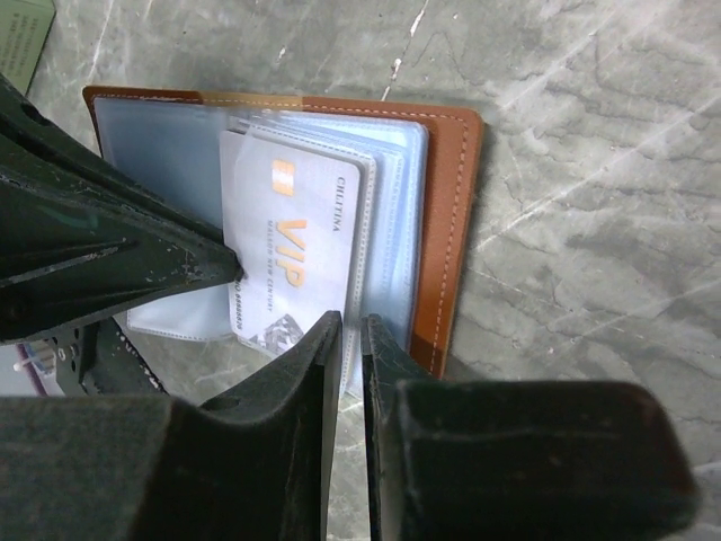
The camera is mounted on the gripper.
Measured in 3D, the distance from the point at (128, 240) to the point at (161, 292) is 22 millimetres.
The scene depth at the point at (545, 92) is 113 millimetres.
Relative to the camera, the point at (573, 363) sits at a depth of 121 millimetres.
The depth of the point at (532, 230) is 121 millimetres.
The camera sees the point at (161, 292) at a depth of 157 millimetres.
A string stretched from the point at (545, 92) to the point at (573, 363) would measure 73 millimetres.
